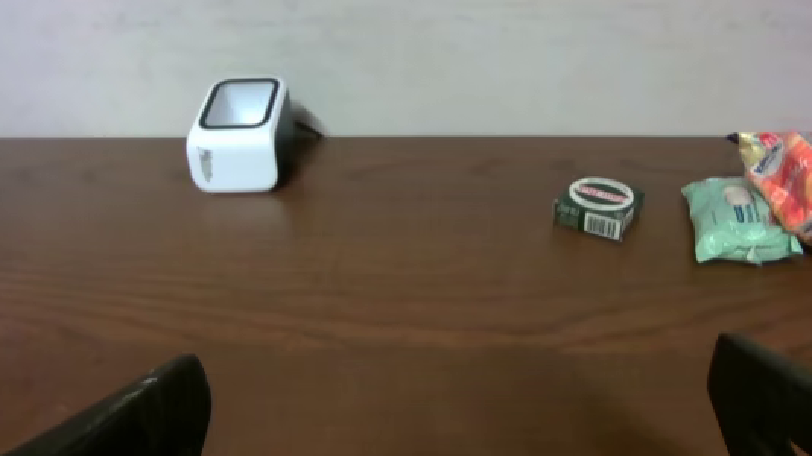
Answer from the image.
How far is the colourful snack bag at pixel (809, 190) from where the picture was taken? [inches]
roughly 14.1 in
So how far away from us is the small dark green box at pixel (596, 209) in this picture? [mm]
roughly 425 mm
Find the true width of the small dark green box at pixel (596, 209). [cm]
roughly 6.6 cm
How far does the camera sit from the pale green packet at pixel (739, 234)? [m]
roughly 0.377 m
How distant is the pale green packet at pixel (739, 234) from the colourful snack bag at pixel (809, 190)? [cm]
roughly 5.6 cm
